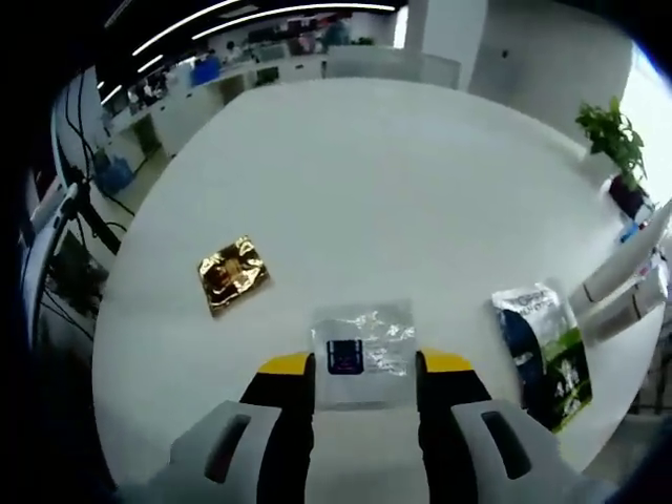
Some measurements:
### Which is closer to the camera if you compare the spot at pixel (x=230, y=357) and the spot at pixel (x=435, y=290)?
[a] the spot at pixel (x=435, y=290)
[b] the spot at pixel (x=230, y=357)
b

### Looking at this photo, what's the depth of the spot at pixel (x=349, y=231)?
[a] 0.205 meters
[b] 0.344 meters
a

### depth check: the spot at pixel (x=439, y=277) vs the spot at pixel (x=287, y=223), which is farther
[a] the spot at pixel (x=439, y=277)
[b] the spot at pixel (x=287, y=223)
b

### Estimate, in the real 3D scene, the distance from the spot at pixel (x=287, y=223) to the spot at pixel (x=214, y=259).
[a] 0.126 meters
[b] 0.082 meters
b

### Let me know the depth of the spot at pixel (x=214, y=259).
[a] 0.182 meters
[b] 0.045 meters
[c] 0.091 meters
a

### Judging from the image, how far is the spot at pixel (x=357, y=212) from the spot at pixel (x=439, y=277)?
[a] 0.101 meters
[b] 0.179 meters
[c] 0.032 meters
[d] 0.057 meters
a

